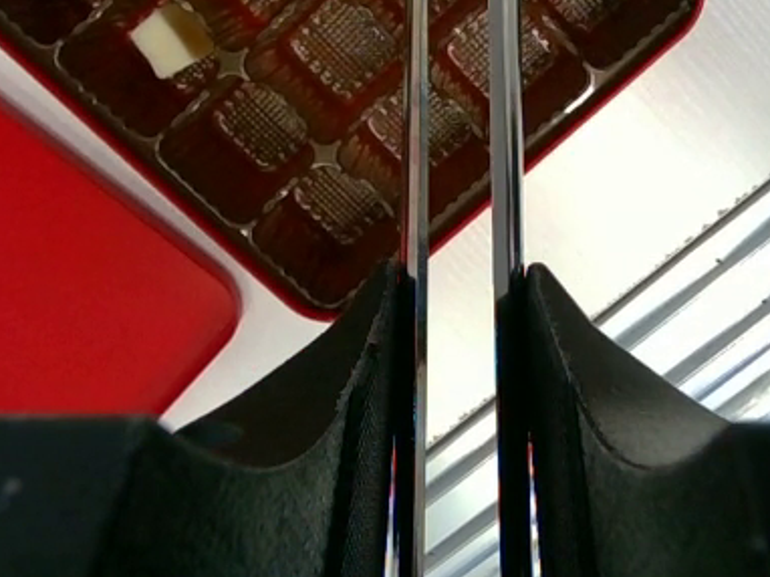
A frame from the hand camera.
In which lateral direction, left or right, does the red lid at pixel (5, 287) sit relative to the gripper? Left.
how far till the fingertips are even with the red lid at pixel (5, 287) Approx. 10 cm.
